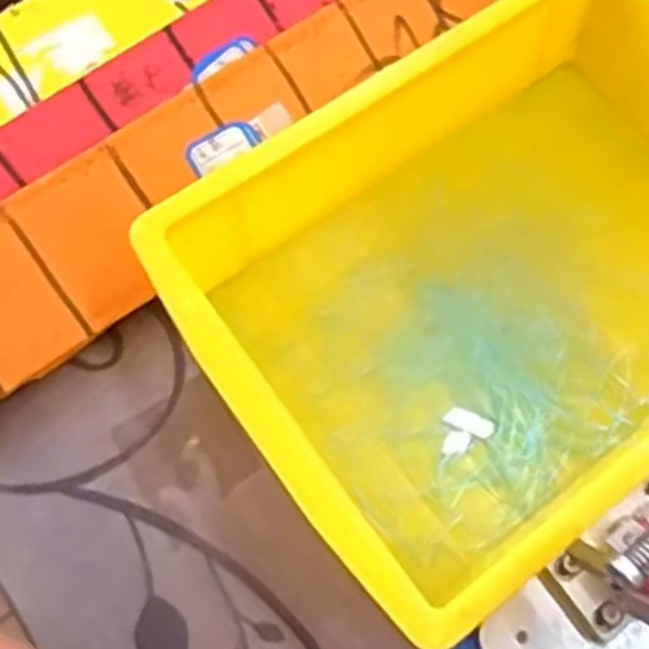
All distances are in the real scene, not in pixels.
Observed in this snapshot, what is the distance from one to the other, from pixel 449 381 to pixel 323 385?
5.3cm

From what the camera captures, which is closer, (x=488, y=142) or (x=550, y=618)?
(x=550, y=618)

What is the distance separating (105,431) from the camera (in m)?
0.382

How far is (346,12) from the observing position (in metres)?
0.405

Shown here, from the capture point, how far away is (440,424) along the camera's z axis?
373 millimetres

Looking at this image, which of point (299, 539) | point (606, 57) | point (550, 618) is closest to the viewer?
point (550, 618)

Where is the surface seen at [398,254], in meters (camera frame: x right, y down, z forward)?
(0.034, -0.032, 0.403)

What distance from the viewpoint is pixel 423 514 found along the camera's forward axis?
36.1 centimetres

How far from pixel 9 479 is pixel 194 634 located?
98 mm

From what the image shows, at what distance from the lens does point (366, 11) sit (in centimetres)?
40.8

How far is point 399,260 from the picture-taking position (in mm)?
402

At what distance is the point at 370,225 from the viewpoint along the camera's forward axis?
1.327 feet

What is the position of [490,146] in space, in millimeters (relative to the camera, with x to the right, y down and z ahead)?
(80, -85, 421)

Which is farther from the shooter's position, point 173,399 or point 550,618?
point 173,399

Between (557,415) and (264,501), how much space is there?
0.124 meters

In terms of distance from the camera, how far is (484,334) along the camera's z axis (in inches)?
15.10

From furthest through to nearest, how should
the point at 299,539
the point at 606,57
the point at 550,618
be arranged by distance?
the point at 606,57
the point at 299,539
the point at 550,618

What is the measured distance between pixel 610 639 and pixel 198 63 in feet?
0.941

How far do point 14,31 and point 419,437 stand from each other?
262 millimetres

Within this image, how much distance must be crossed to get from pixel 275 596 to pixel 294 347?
9.9 centimetres

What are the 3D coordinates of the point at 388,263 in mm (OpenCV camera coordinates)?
(29, -28, 401)

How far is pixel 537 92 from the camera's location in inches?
16.71
